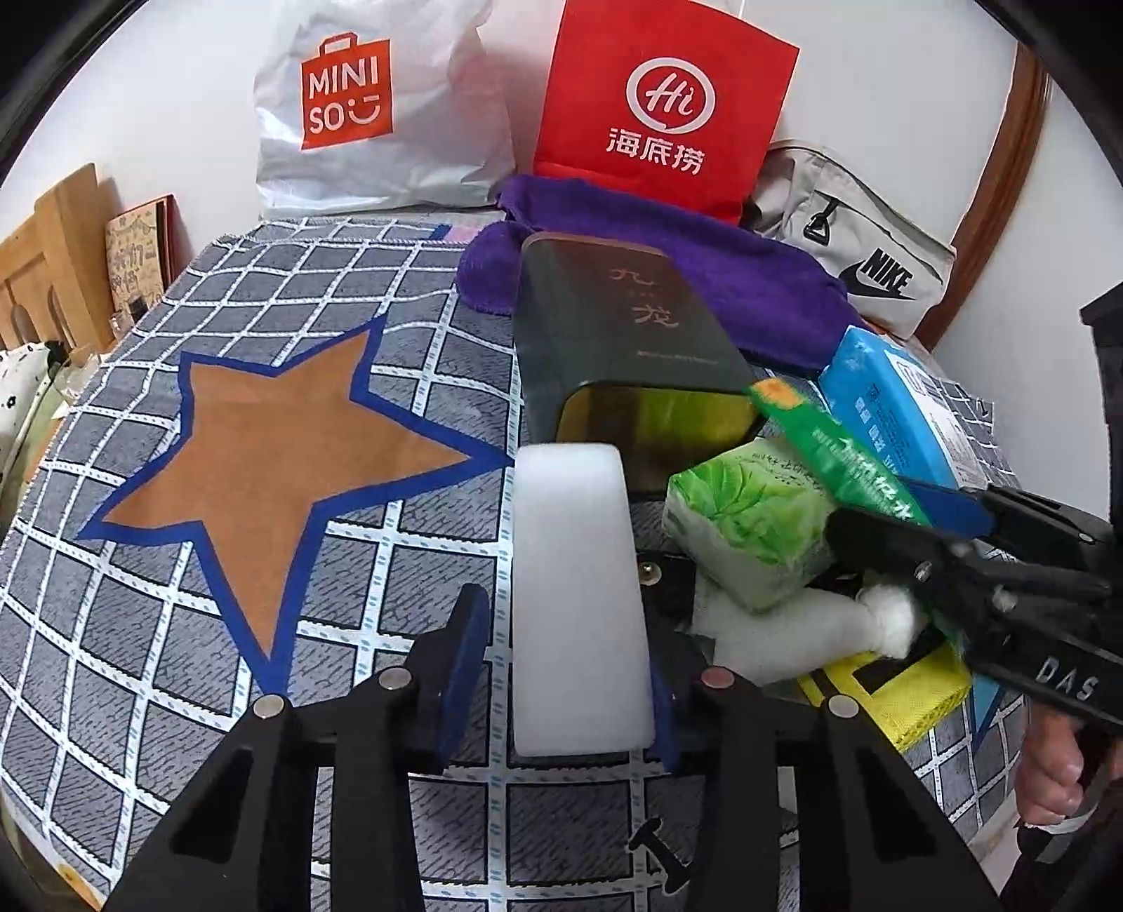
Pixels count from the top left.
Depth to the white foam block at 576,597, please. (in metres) 0.091
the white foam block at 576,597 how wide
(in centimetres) 2.8
